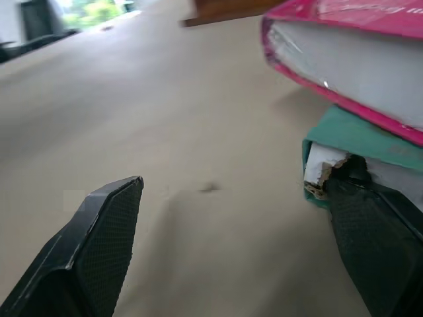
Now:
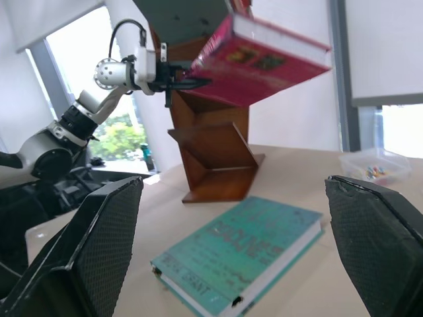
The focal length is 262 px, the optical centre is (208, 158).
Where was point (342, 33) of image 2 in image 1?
out of view
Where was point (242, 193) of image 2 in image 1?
out of view
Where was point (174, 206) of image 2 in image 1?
[164, 32]
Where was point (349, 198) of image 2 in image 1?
on the gripper
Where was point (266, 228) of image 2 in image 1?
out of view
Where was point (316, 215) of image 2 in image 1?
out of view
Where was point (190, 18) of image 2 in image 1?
out of view
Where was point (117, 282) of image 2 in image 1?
on the gripper
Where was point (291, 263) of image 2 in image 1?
out of view
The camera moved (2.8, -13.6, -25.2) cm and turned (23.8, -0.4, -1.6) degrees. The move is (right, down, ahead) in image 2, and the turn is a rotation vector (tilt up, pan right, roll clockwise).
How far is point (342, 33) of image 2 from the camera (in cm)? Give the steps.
In image 1: out of view, so can't triangulate
Estimated depth ≈ 82.5 cm
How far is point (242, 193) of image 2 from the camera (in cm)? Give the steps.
In image 1: out of view, so can't triangulate
Estimated depth ≈ 60.7 cm
